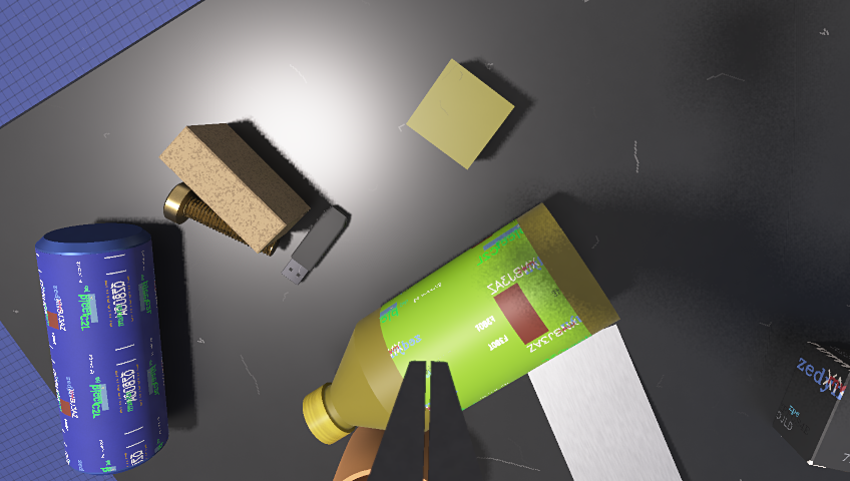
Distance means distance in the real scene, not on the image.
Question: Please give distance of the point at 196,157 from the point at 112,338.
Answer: Approximately 10.8 centimetres.

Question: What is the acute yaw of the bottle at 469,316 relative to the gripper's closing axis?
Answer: Approximately 36°.

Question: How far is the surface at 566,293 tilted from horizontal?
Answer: Approximately 5°.

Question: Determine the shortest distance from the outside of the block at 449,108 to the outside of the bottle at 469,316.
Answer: Approximately 3.5 centimetres.

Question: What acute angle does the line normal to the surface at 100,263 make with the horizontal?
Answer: Approximately 52°.

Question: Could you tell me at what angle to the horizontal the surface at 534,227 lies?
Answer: Approximately 64°.

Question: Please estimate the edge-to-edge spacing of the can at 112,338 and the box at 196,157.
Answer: Approximately 5.0 centimetres.

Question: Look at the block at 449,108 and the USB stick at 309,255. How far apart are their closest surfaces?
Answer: Approximately 6.3 centimetres.

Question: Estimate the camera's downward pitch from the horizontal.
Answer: Approximately 75°.

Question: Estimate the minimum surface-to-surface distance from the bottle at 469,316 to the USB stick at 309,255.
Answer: Approximately 4.2 centimetres.

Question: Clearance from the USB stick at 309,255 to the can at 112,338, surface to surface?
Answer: Approximately 7.0 centimetres.

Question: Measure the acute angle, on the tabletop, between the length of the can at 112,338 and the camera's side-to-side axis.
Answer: Approximately 88°.

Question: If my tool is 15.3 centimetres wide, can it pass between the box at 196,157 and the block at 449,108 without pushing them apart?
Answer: No.

